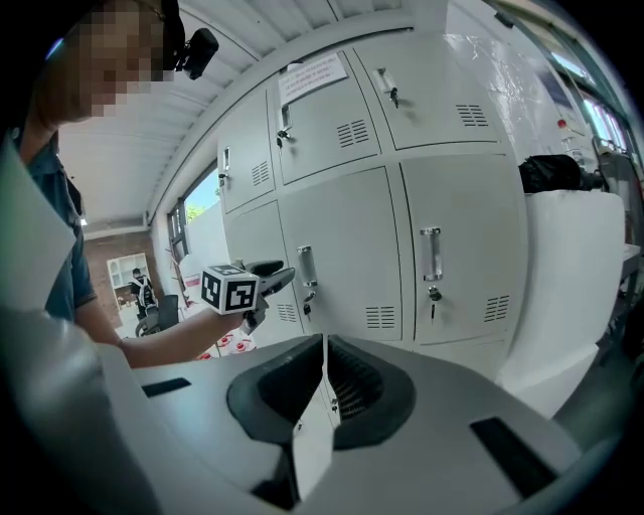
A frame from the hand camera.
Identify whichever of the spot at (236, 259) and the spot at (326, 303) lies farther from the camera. the spot at (236, 259)
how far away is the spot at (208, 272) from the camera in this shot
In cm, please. 21.3 cm
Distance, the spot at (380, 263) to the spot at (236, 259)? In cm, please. 49.8 cm
